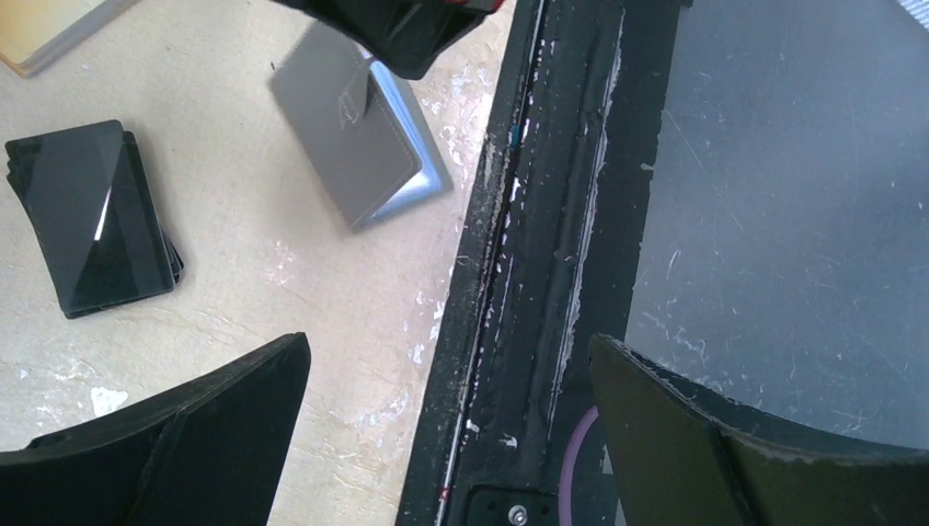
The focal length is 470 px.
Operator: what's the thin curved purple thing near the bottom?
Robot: looks like a cable or tube
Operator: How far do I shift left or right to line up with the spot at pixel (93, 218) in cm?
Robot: Left: 19.7 cm
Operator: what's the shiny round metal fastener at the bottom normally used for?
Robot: It holds parts together.
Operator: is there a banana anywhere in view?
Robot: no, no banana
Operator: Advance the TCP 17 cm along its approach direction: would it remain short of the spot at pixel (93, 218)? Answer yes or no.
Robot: No
